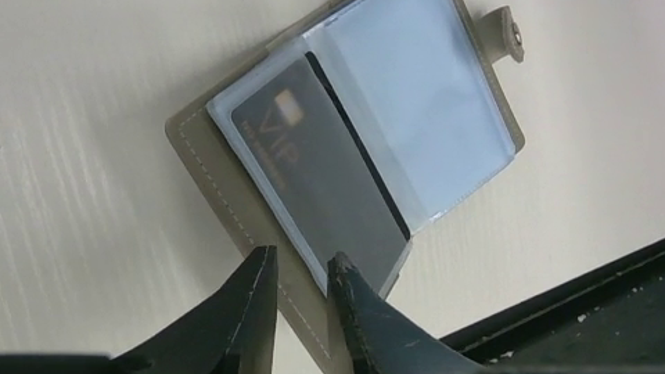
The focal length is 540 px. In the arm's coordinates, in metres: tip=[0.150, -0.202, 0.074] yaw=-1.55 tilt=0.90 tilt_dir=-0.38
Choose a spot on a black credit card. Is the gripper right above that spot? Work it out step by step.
Black credit card: pixel (320, 173)
Spot straight below the gripper: (239, 242)
Offset right in the picture ≈ 0.029 m
Offset up in the picture ≈ 0.024 m
Picture right, in the arm's axes = (cos(yaw), sin(yaw)) = (cos(-1.55), sin(-1.55)) = (0.021, -1.000)
Picture up, in the arm's axes = (-sin(yaw), cos(yaw)) = (1.000, 0.021)
Move = offset right × picture right + offset up × picture up = 0.029 × (0.021, -1.000) + 0.024 × (1.000, 0.021) = (0.025, -0.028) m
Goal = tip + move = (0.150, -0.202) + (0.025, -0.028) = (0.175, -0.230) m
Distance to move = √(0.025² + (-0.028)²) = 0.038 m
Lined up (within 0.02 m)? 0.038 ≥ 0.02, so no
